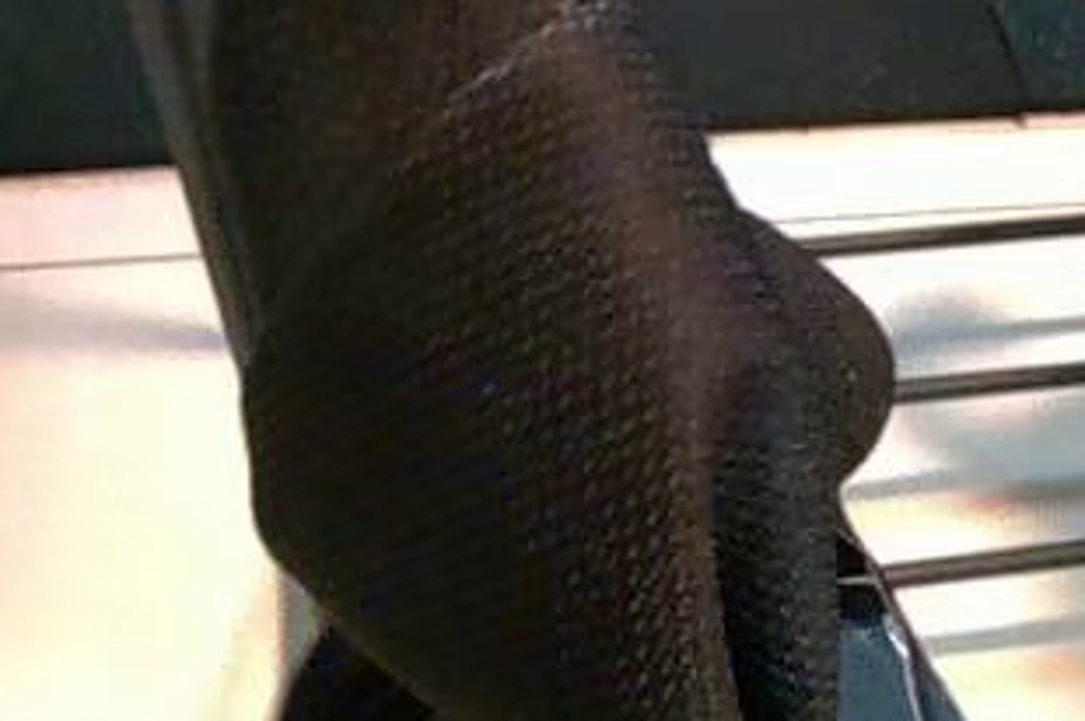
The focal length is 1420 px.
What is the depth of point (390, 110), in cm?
7.3
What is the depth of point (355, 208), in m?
0.073
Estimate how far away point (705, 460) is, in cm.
6.6
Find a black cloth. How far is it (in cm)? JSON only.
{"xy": [561, 404], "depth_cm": 6.5}
